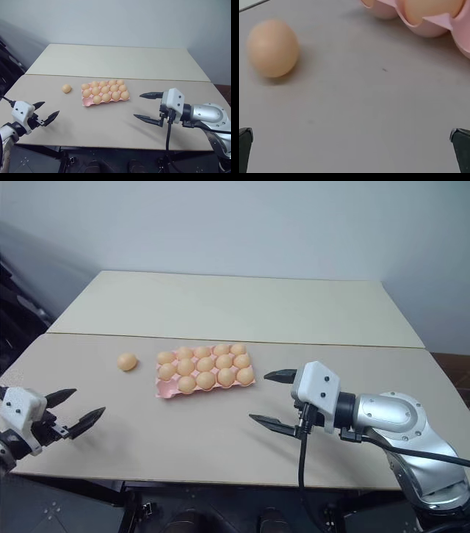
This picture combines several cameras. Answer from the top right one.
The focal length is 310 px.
the loose egg at (272,49) aperture needed: 3.7 cm
